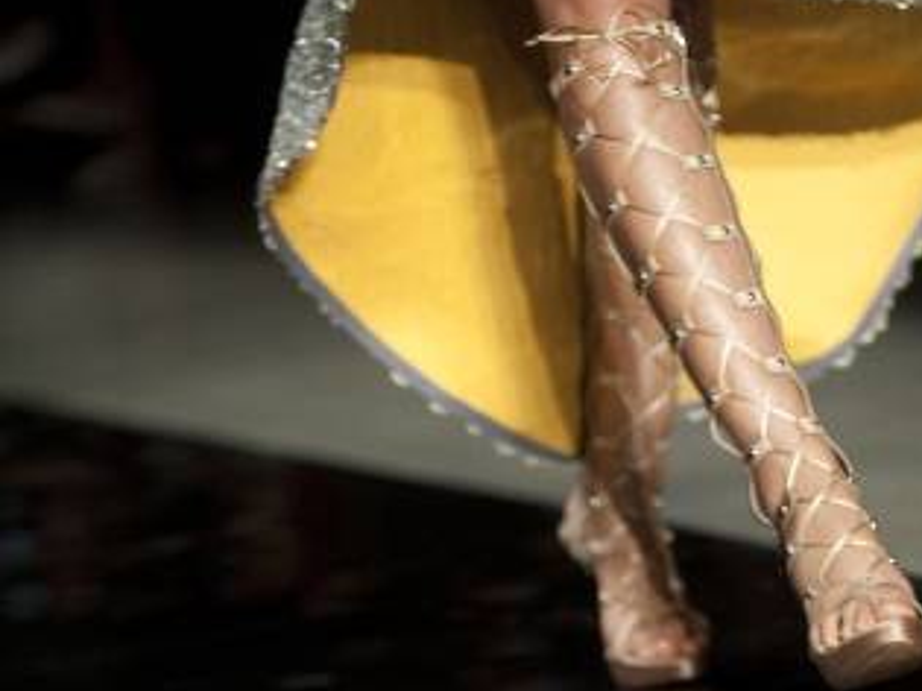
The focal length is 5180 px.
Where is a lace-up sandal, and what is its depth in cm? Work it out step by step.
Position in the image: (727, 329)
Endpoints: (586, 30), (891, 674)
Span in pixels = sqrt((891 - 586)^2 + (674 - 30)^2) = 713 px
Actual span ≈ 46.0 cm
Depth = focal length * actual span / span in pixels = 5180 * 46.0 / 713 = 334.2 cm
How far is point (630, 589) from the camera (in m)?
3.671
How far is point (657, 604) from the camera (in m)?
3.675
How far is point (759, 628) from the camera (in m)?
3.851
